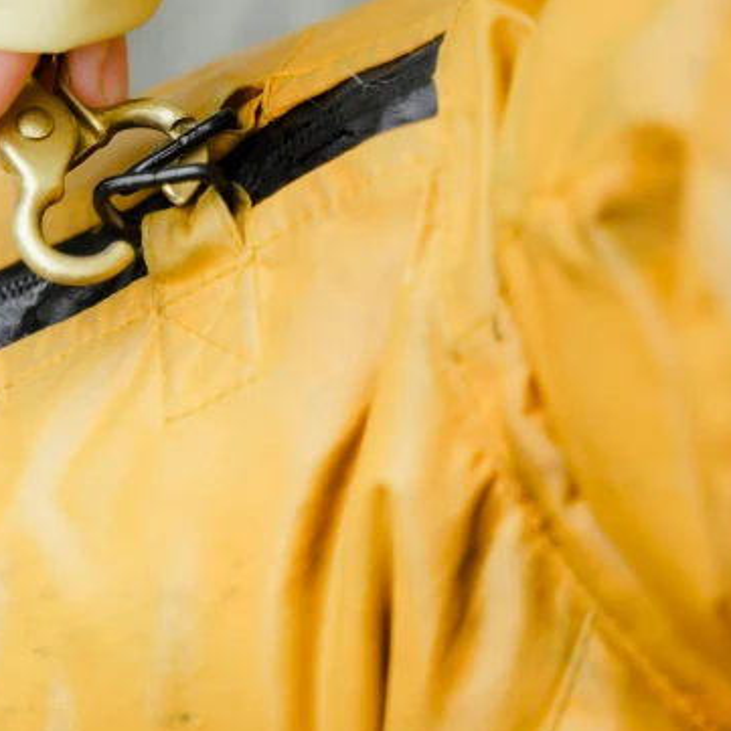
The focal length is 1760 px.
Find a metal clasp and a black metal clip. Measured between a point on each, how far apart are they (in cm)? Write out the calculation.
Metal clasp: pixel (57, 152), depth ≈ 40.2 cm
Black metal clip: pixel (167, 177), depth ≈ 38.0 cm
Gap in the image plane ≈ 2.7 cm
Depth gap = 40.2 - 38.0 = 2.2 cm
Total distance = √(gap in the image plane² + depth gap²) = √(2.7² + 2.2²) = 3.5 cm
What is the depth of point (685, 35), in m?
0.27
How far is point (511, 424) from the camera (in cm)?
32.1
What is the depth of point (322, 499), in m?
0.35
